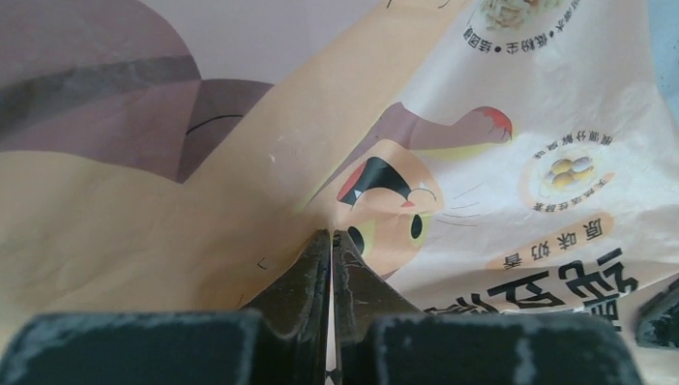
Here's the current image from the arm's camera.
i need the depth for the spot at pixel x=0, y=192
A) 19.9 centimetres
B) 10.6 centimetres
B
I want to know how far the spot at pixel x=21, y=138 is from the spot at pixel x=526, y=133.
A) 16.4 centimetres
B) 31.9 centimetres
A
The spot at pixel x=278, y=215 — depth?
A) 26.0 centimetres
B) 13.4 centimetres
B
